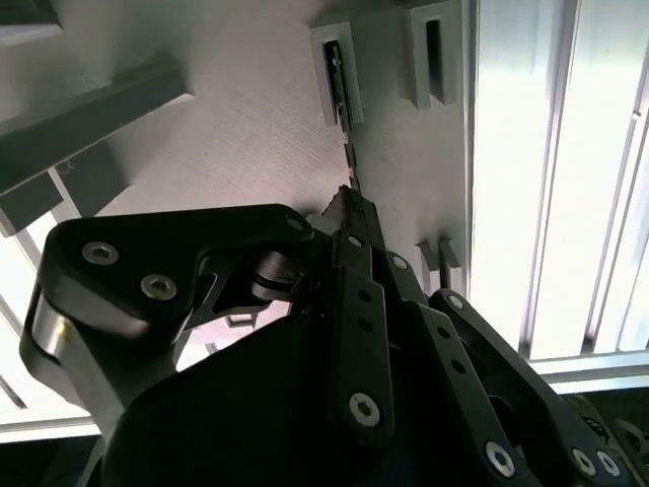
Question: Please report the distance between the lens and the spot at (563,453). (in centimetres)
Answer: That's 7.9 cm.

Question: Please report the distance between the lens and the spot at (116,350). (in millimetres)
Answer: I'd say 73 mm.

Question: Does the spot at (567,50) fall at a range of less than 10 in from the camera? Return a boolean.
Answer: true

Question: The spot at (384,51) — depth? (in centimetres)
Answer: It's about 16.2 cm away.

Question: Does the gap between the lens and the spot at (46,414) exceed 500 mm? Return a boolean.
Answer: false

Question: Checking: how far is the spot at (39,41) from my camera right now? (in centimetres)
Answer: The depth is 16.2 cm.

